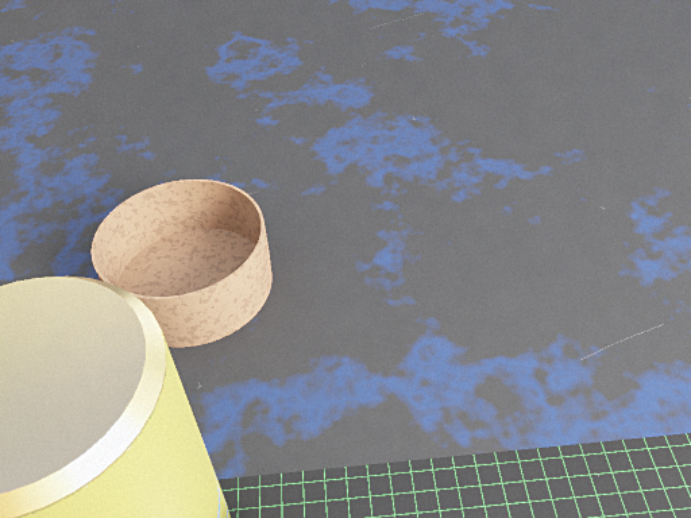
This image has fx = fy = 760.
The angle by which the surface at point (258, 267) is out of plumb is 1 degree.
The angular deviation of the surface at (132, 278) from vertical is 90 degrees.
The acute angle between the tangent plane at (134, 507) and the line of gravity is 0 degrees.
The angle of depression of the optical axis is 45 degrees.
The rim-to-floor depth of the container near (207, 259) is 0.030 m.
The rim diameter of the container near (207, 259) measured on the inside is 0.074 m.
